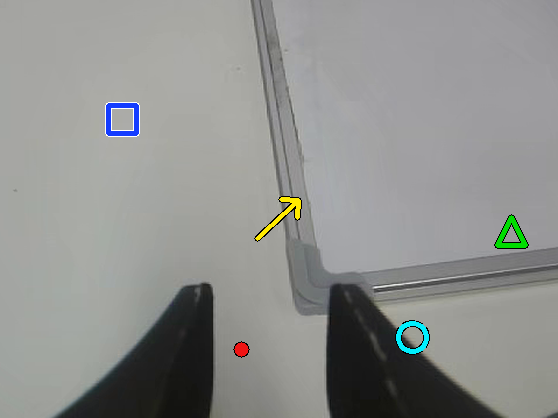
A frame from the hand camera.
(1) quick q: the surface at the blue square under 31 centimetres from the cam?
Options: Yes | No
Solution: No
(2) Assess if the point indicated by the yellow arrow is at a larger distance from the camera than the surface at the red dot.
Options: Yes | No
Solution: Yes
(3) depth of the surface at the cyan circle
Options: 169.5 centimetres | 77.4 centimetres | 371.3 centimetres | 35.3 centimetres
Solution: 35.3 centimetres
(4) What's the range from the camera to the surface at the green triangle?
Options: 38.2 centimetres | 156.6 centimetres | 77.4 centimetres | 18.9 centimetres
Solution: 38.2 centimetres
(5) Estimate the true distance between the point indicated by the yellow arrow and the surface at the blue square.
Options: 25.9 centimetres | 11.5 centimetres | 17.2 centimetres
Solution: 17.2 centimetres
